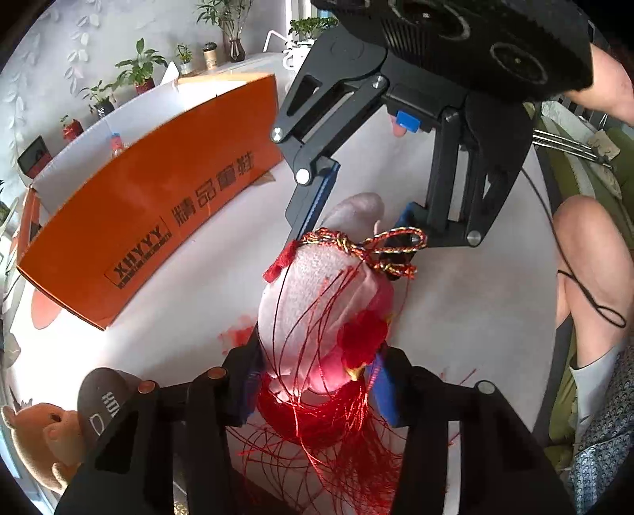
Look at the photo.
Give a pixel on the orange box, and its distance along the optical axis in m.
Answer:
(x=159, y=198), 0.146 m
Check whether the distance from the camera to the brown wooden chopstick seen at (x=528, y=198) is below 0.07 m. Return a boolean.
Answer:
not in this picture
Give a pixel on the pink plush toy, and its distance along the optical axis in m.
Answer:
(x=317, y=293), 0.093 m
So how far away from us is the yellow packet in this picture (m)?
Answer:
not in this picture
